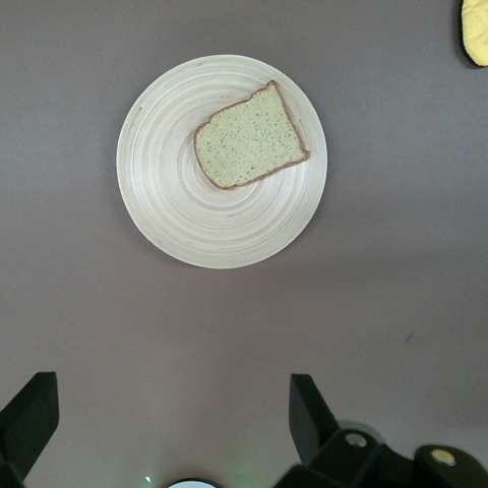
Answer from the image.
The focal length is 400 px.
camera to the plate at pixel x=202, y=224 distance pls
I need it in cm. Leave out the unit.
60.8
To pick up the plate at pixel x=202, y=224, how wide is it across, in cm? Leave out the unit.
30.0
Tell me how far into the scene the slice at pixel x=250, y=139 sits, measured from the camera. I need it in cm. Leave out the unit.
55.8
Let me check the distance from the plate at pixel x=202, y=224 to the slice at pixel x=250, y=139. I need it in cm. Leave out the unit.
14.3
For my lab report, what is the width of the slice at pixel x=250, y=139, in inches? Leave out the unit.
5.5
